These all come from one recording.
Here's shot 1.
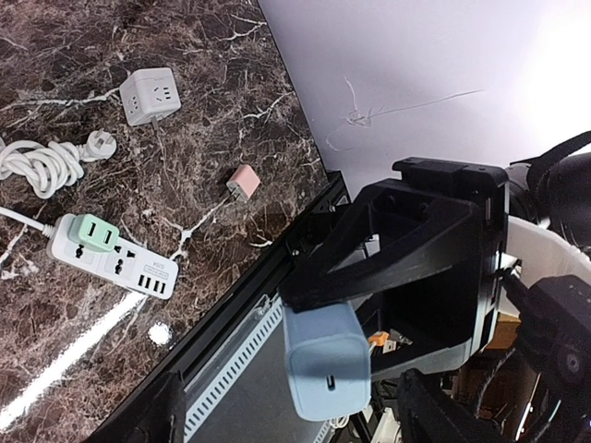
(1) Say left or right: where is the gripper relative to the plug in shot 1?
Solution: Right
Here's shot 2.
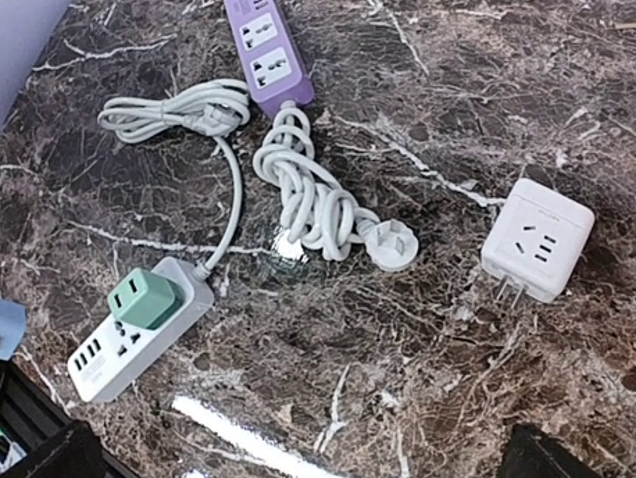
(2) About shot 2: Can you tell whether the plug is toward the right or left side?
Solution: Right
